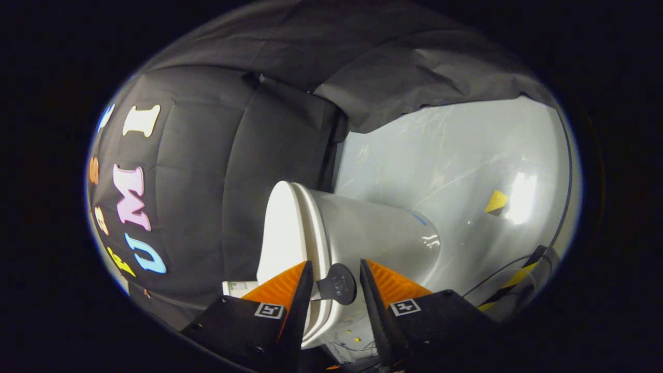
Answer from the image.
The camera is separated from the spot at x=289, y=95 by 25.3in.
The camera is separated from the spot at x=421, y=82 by 14.5in.
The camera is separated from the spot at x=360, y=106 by 25.1in.
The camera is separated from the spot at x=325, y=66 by 19.3in.
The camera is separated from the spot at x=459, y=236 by 12.0in.
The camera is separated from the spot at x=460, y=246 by 11.7in.
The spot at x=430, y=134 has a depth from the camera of 16.1in.
